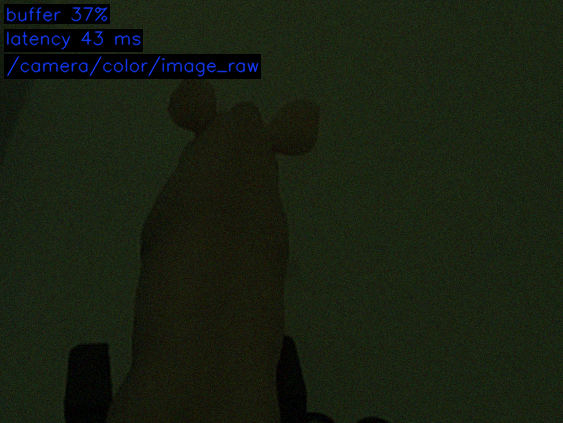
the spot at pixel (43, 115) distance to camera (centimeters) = 23.4
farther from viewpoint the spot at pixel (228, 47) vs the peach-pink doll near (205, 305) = spot at pixel (228, 47)
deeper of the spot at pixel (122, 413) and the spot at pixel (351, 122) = spot at pixel (351, 122)
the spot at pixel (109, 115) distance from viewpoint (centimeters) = 24.0
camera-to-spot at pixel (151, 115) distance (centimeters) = 24.3
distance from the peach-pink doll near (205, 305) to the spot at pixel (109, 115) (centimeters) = 10.7
